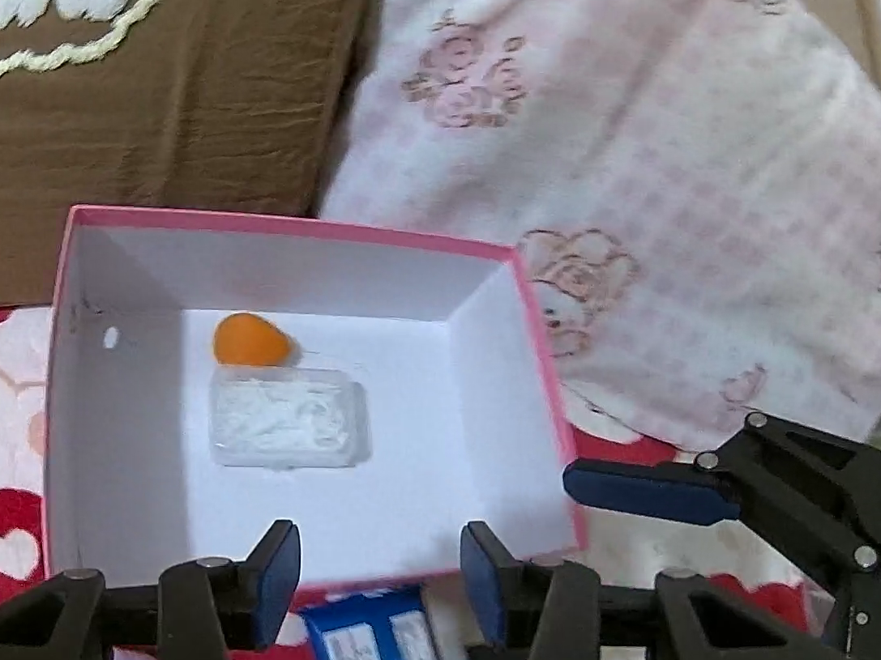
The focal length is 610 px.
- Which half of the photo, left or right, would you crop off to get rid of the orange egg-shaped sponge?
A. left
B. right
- A
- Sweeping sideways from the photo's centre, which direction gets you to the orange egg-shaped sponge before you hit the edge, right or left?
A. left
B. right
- A
